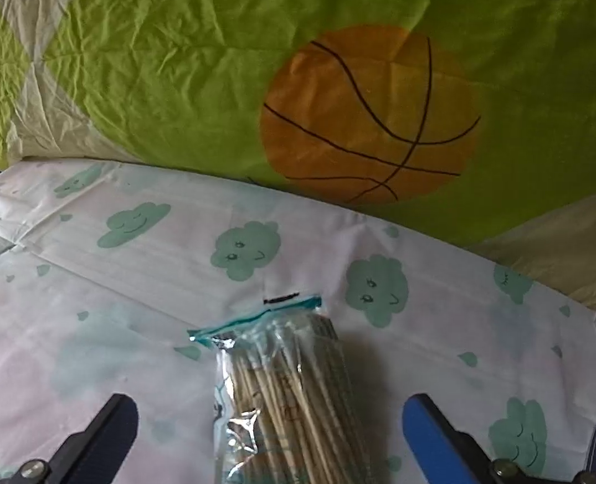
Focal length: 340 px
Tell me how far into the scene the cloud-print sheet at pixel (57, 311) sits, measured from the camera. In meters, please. 0.163 m or so.
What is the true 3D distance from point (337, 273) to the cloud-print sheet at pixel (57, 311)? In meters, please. roughly 0.179 m
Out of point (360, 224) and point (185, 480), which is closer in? point (185, 480)
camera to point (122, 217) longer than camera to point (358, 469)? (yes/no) Yes.
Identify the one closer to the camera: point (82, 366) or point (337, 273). Point (82, 366) is nearer.
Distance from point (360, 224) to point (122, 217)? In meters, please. 0.190 m or so.
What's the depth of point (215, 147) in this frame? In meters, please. Depth: 0.260 m.
